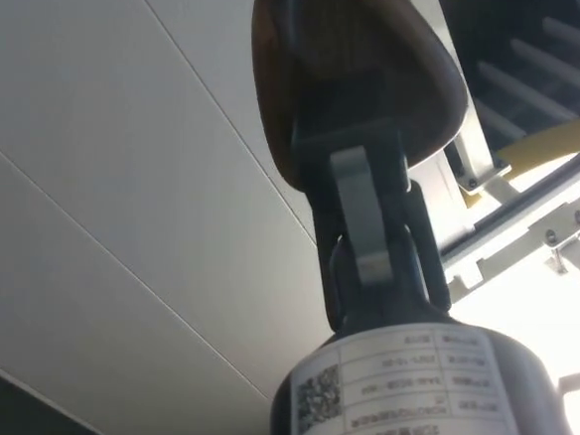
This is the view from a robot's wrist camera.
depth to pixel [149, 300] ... 123.7 centimetres
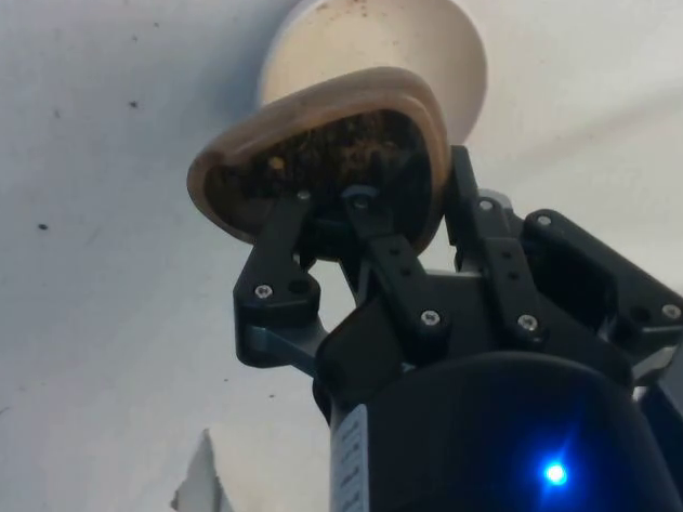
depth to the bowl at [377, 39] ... 36.7 centimetres
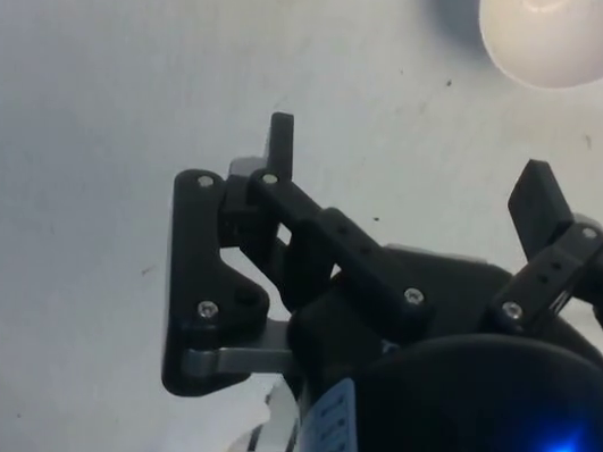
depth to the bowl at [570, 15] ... 44.2 centimetres
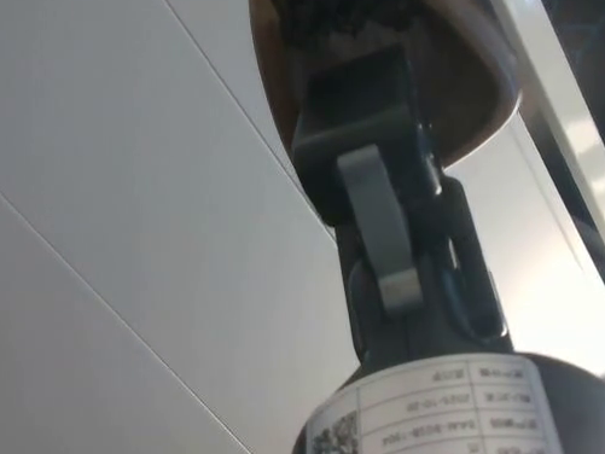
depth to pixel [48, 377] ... 128.8 centimetres
